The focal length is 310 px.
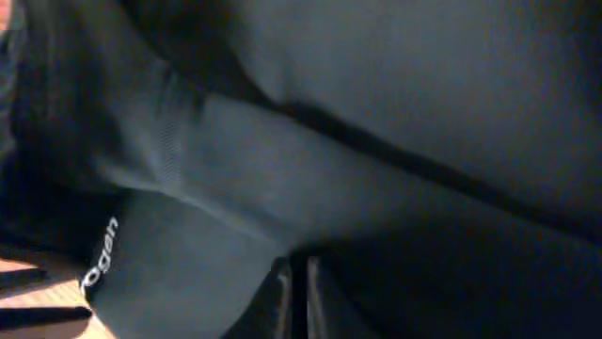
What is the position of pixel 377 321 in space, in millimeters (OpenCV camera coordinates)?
(22, 42, 84)

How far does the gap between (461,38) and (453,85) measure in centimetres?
1.3

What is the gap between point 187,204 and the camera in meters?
0.122

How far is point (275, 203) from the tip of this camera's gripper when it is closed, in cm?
2.5

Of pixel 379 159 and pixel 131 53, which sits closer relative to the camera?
pixel 379 159

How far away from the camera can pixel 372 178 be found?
89mm

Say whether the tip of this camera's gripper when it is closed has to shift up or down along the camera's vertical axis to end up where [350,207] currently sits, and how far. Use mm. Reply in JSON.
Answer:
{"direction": "up", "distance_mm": 23}

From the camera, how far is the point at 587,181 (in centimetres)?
7.0

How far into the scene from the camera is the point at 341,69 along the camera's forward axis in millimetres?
100

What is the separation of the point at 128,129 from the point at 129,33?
4.8cm

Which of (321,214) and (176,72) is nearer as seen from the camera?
(321,214)

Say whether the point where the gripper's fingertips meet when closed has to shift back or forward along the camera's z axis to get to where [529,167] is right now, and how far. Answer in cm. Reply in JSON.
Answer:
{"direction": "back", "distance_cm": 2.0}

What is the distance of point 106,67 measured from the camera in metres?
0.141

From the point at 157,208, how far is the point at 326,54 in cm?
9.2

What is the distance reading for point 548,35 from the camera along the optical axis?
76 mm

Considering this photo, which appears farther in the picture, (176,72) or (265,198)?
(176,72)

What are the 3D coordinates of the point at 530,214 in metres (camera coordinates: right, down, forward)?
(0.057, 0.011, 0.074)

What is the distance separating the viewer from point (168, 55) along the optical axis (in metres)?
0.135

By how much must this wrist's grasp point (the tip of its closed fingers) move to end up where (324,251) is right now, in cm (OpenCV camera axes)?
(0.8, -1.0, -0.3)

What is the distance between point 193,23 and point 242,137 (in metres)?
0.066

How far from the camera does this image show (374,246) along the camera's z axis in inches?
3.39

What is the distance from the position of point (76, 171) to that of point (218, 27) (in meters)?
0.091

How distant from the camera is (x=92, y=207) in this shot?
5.69 inches

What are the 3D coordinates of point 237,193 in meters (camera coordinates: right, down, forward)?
(-0.021, 0.009, 0.107)

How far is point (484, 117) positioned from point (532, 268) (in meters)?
0.039

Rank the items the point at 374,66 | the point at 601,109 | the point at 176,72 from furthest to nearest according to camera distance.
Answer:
the point at 176,72 > the point at 374,66 > the point at 601,109

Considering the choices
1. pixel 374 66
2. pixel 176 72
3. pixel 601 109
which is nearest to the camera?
pixel 601 109
